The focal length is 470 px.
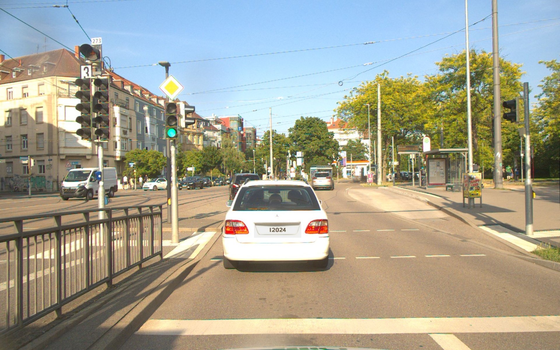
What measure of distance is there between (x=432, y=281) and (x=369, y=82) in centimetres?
5460

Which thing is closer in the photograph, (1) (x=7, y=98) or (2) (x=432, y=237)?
(2) (x=432, y=237)

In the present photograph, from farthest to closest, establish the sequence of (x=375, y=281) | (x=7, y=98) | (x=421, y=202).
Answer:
(x=7, y=98) → (x=421, y=202) → (x=375, y=281)

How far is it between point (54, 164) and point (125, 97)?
17370 millimetres

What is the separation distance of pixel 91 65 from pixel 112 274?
6743mm

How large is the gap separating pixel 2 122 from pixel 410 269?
71.5 m

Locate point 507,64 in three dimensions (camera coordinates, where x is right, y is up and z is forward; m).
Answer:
(17.82, 8.27, 37.74)

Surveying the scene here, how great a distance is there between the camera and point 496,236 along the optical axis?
11.3 metres

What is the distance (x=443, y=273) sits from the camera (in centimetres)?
746

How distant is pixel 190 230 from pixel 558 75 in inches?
1433

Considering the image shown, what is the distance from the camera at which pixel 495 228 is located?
12.6 meters

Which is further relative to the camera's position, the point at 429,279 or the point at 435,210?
the point at 435,210

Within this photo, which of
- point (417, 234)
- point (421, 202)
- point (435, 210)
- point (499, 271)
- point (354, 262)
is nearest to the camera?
point (499, 271)

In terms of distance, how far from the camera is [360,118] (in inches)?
2260

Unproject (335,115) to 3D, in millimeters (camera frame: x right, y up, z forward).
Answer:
(6455, 6775, 59214)

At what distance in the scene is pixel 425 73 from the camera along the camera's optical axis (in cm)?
3857

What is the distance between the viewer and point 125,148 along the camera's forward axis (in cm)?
7141

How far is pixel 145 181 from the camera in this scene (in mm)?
63289

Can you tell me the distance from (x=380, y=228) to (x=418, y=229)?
1.05 meters

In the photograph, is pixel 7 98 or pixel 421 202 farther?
pixel 7 98

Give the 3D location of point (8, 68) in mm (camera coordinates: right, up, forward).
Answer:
(-41234, 14701, 70213)

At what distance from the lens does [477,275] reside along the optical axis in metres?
7.29

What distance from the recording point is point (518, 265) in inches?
316
